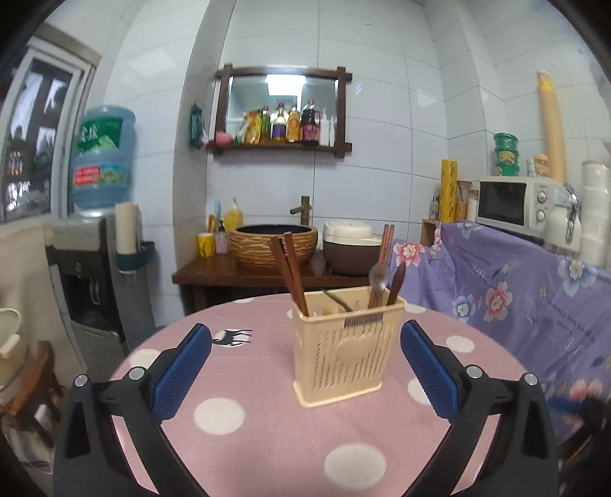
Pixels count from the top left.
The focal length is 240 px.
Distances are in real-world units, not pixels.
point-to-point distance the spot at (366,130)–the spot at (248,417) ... 54.1 inches
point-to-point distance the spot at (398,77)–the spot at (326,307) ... 60.5 inches
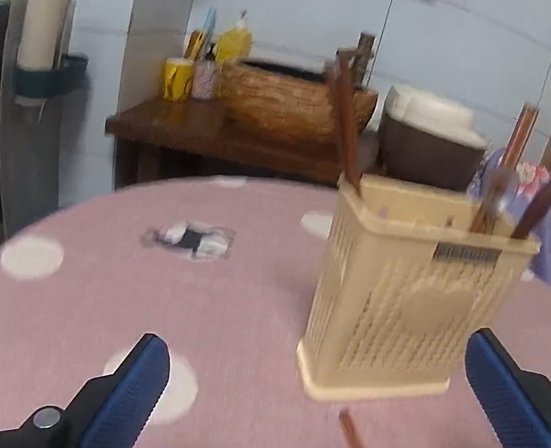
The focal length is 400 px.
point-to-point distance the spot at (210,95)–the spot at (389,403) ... 38.3 inches
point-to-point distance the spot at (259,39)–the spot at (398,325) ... 42.4 inches
